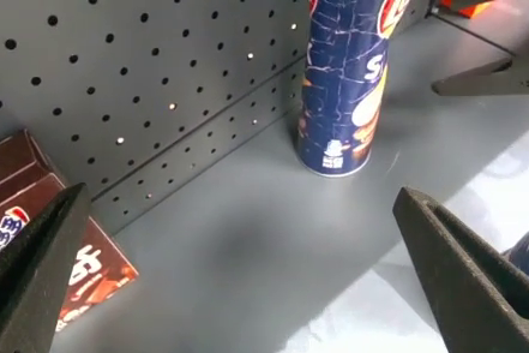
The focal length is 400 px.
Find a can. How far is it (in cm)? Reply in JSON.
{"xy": [353, 24], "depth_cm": 22.6}
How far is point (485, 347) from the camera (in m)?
0.082
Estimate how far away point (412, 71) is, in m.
0.398
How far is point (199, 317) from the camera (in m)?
0.316
